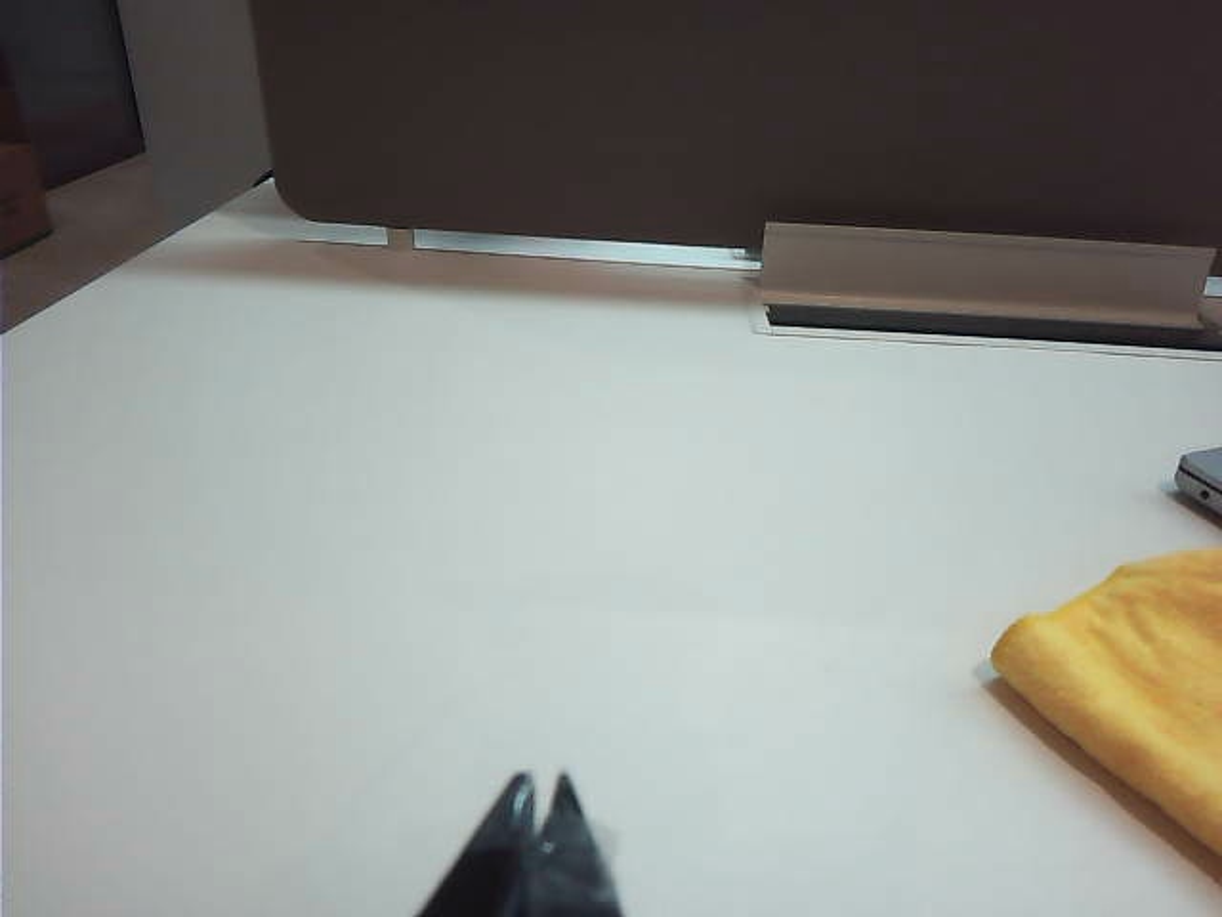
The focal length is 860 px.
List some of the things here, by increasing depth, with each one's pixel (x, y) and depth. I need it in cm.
1. yellow cloth: [1129, 669]; 32.1 cm
2. cardboard box: [23, 214]; 269.1 cm

